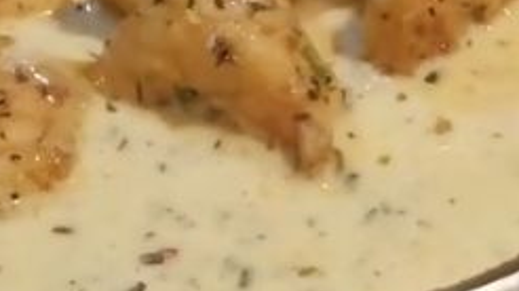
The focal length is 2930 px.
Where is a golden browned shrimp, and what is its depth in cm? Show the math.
Location: (226, 68)
Edges: (114, 30), (338, 108)
Apparent size = √((338 − 114)² + (108 − 30)²) = 237 px
True size ≈ 4.4 cm
Depth = focal length × true size / apparent size = 2930 × 4.4 / 237 = 54.4 cm
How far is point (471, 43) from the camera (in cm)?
57.1
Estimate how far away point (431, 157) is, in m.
0.551
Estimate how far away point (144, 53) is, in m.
0.554
